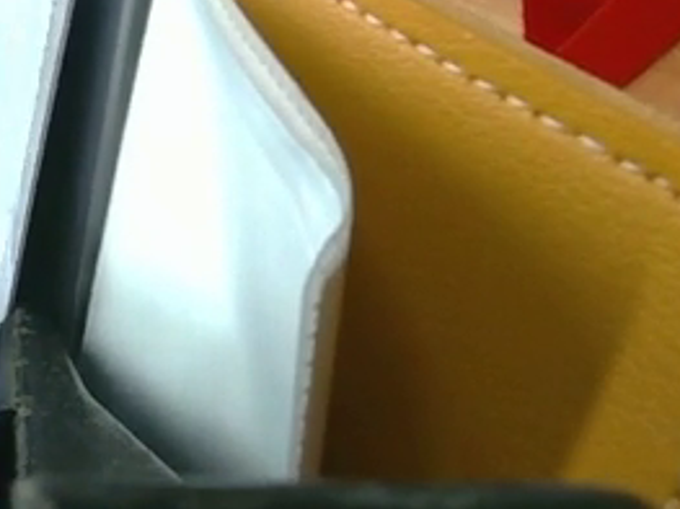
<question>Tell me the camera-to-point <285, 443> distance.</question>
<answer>9.6 cm.</answer>
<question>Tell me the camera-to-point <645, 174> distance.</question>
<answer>9.5 cm.</answer>
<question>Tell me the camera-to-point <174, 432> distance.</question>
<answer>11.2 cm.</answer>
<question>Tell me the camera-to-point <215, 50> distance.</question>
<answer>10.3 cm.</answer>
